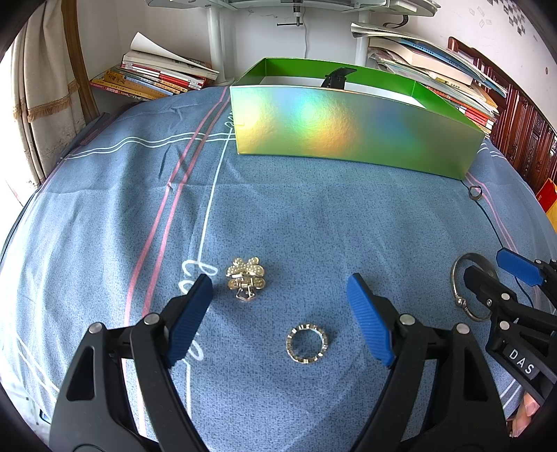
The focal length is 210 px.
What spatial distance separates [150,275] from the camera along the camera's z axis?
0.122 meters

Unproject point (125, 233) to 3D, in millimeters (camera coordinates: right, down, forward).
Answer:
(-125, 10, 143)

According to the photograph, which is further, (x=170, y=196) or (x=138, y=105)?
(x=138, y=105)

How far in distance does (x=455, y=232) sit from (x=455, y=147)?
0.312 feet

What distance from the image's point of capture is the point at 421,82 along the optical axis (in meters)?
0.255

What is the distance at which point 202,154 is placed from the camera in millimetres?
212

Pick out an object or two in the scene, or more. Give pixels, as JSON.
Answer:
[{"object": "bangle", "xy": [456, 274]}]

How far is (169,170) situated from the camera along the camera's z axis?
7.67 inches

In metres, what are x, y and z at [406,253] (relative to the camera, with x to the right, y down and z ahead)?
(0.092, 0.023, 0.133)

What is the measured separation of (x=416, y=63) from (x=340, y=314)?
0.393 meters

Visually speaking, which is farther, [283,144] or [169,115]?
[169,115]

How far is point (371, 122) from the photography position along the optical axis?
0.163 m

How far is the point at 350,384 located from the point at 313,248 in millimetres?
88

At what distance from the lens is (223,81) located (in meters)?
0.425

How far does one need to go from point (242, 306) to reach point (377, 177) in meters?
0.162

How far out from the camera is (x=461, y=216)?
0.508 ft

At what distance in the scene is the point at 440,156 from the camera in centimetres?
17.3

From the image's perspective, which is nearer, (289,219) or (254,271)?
(254,271)
